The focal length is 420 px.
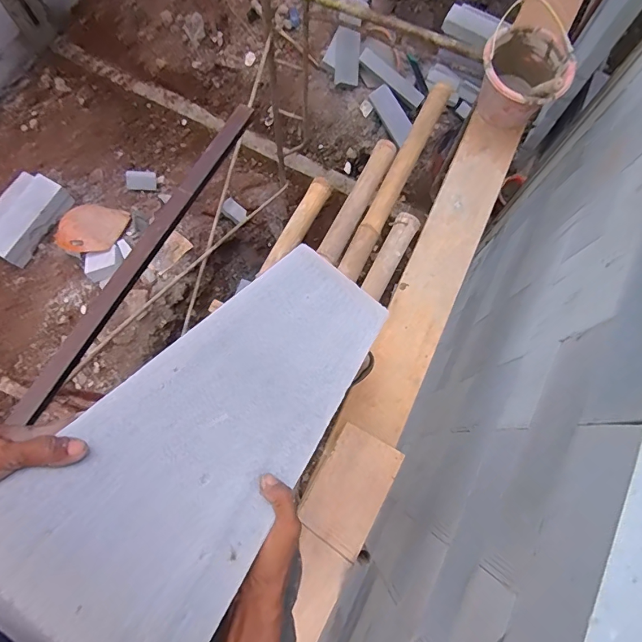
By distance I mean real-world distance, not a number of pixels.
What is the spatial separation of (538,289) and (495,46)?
760 millimetres

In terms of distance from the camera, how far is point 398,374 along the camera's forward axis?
3.916 feet

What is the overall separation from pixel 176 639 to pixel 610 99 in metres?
2.028

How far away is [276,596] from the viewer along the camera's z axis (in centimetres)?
37.0

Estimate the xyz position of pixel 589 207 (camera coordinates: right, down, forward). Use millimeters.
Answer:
(839, -356, 1322)

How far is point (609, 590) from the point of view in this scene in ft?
1.964

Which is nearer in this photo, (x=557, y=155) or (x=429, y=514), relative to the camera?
(x=429, y=514)

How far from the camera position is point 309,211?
4.400ft

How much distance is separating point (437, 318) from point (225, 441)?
926 mm

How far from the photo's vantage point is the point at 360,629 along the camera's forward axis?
1.490 m

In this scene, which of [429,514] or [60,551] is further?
[429,514]

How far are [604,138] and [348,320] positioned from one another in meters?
1.395

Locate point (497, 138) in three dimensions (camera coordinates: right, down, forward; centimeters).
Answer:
(55.8, -57.6, 133.9)

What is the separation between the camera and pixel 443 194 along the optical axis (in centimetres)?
135.8

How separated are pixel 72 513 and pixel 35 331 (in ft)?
8.378

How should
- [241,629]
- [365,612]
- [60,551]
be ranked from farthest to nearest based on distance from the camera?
[365,612] → [241,629] → [60,551]

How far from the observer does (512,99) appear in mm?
1224

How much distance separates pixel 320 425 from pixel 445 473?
1.091 metres

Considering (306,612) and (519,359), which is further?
(519,359)

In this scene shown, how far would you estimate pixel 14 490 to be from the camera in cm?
31.3

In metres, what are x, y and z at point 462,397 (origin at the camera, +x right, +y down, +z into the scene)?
(0.563, 0.304, 1.692)

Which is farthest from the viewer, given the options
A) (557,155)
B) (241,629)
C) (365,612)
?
(557,155)

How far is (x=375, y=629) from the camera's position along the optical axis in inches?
53.53
